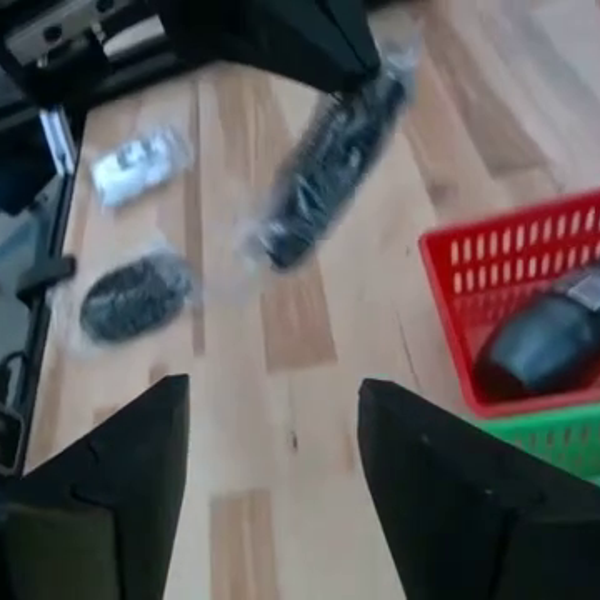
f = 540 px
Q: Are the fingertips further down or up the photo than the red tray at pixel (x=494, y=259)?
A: down
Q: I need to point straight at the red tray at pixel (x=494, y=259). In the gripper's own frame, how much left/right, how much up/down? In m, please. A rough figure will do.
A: right 0.15 m / down 0.03 m
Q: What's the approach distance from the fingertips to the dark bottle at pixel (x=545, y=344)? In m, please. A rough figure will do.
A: 0.14 m
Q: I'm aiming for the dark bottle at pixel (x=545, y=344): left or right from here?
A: right
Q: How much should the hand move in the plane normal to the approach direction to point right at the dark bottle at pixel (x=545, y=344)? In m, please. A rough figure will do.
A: right 0.15 m / down 0.06 m
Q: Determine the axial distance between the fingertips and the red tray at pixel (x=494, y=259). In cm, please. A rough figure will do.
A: 21 cm
